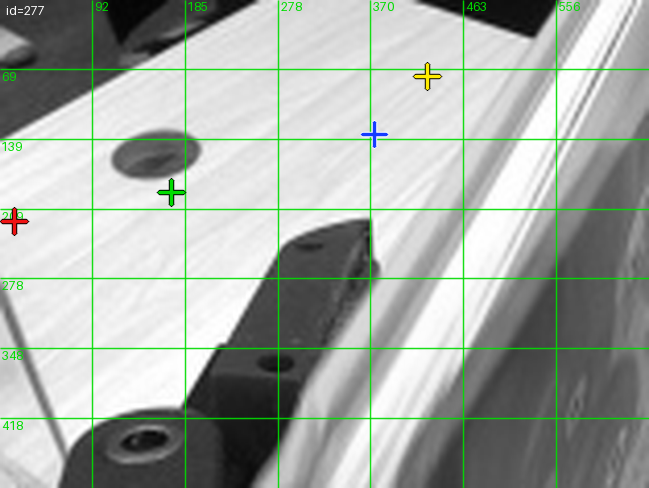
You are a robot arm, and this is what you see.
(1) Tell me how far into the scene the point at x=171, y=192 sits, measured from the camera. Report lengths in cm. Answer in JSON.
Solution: {"answer_cm": 51.3}
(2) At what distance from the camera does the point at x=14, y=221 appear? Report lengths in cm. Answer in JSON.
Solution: {"answer_cm": 50.2}
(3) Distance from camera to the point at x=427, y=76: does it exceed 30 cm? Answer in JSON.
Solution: {"answer": true}
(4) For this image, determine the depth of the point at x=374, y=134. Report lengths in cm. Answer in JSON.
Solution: {"answer_cm": 54.2}
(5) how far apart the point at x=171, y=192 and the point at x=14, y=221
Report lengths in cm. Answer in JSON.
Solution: {"answer_cm": 8.0}
